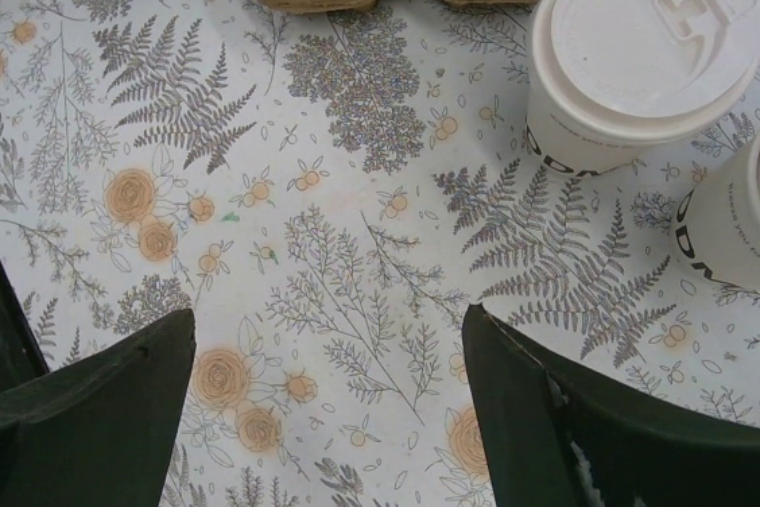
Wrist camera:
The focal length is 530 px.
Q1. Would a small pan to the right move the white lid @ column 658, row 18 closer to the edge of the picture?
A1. no

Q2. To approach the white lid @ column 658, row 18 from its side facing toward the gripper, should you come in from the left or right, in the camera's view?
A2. left

